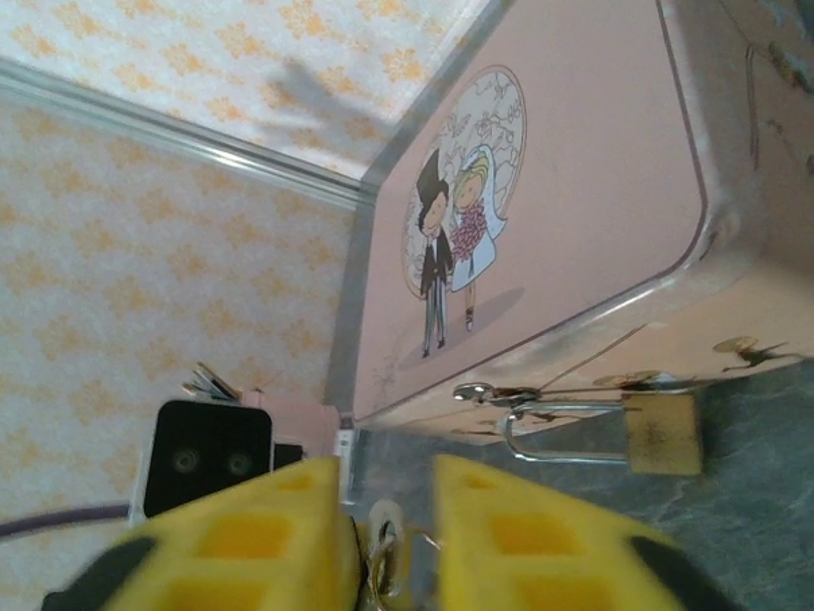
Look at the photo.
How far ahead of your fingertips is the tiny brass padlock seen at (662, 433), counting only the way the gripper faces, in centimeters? Roughly 8.3 cm
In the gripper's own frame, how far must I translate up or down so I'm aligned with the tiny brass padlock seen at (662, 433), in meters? 0.064 m down
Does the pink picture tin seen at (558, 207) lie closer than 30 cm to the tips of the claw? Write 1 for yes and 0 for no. 1
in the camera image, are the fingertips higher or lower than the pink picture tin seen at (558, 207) Lower
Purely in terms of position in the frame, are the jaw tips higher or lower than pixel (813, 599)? Higher
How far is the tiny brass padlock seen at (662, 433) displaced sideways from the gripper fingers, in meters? 0.102 m to the right
